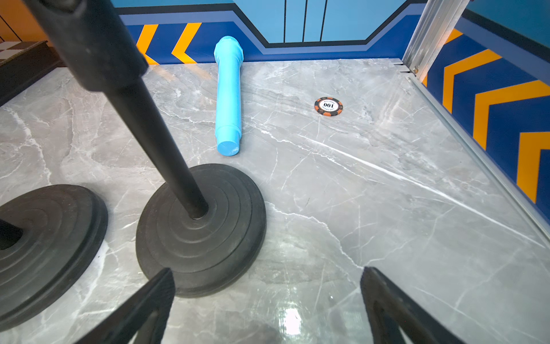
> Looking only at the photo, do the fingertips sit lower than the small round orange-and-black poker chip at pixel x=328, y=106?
yes
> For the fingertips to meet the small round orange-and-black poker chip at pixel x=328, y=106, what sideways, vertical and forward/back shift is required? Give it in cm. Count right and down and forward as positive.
+8.5, -3.7, +23.0
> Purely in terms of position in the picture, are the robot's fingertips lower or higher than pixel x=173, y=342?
higher
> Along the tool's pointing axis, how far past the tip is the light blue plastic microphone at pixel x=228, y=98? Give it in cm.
19.3
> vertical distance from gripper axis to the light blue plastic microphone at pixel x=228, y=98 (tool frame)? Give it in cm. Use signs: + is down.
-5.2
